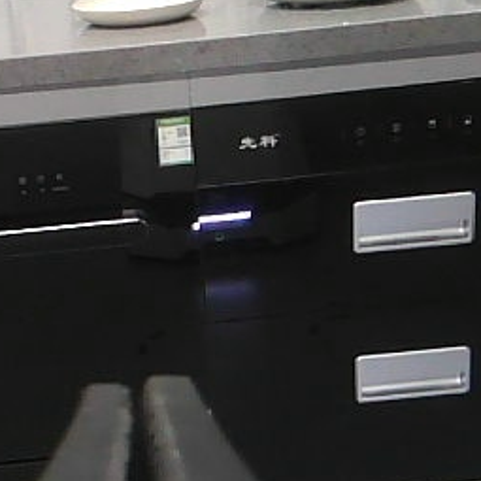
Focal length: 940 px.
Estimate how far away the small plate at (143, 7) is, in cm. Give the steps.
Real span: about 17.1 cm
Edge pixels: (81, 15), (202, 0)
Span in pixels = sqrt((202 - 81)^2 + (15 - 0)^2) = 122 px
Distance from the camera = focal length * real span / span in pixels = 940 * 17.1 / 122 = 131.8 cm
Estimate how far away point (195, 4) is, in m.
1.319
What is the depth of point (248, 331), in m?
1.325
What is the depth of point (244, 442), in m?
1.392
